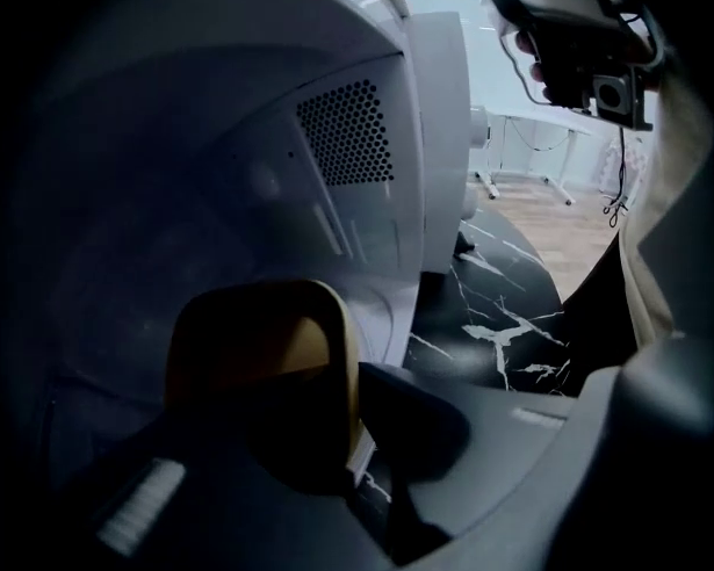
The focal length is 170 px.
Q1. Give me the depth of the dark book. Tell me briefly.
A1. This photo doesn't show any dark book.

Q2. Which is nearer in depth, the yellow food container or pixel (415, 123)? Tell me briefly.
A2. Pixel (415, 123) is closer to the camera.

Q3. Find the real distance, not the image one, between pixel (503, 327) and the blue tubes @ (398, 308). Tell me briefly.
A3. I don't see the blue tubes anywhere in the frame.

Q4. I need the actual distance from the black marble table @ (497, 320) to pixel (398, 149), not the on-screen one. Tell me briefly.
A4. Just about 0.204 m.

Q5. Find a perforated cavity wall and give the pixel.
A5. (345, 130)

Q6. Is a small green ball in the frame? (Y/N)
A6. N

